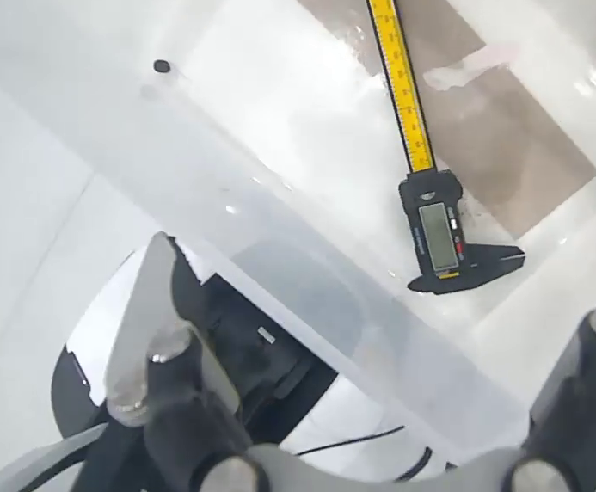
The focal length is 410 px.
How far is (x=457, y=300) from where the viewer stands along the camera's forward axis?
0.833 feet

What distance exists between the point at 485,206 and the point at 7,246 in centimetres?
147.8

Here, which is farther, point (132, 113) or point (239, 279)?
point (132, 113)

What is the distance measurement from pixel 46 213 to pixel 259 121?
3.980ft

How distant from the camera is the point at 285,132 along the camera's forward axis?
259 mm

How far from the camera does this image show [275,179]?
0.887ft

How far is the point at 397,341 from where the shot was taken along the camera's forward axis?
232 millimetres

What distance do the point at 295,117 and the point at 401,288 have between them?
127 millimetres

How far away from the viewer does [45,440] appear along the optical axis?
5.096 ft

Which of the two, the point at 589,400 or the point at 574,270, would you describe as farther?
the point at 574,270

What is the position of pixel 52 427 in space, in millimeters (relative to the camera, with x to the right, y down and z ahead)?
(-781, 581, 1521)

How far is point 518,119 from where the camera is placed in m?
0.208

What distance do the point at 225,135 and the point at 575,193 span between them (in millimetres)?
217

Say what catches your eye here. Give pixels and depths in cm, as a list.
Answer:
- digital caliper (401, 70): 21.5 cm

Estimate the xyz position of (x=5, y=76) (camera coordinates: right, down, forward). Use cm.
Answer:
(-12.4, -7.2, 19.4)

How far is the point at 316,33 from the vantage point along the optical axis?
0.766ft

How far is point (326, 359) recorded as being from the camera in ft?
0.608

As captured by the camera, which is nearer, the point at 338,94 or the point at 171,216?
the point at 171,216
